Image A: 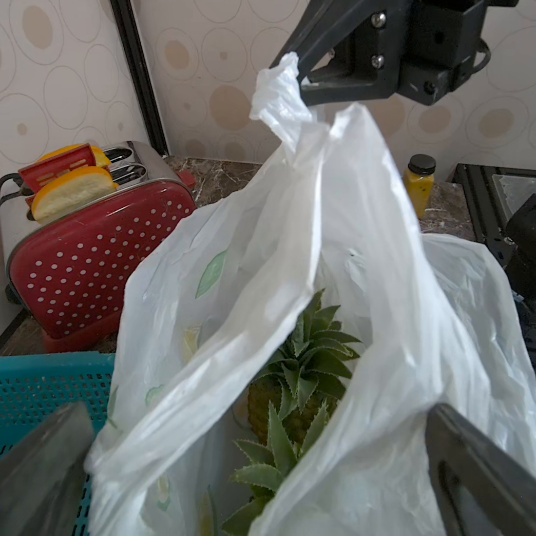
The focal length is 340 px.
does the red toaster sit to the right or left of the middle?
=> Left
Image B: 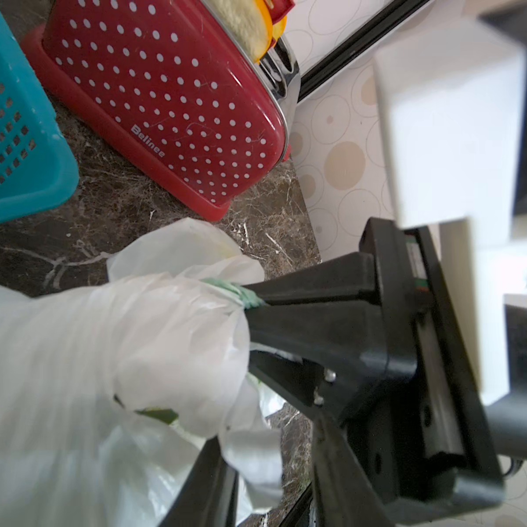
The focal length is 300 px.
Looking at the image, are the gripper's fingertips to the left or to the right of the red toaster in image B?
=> Right
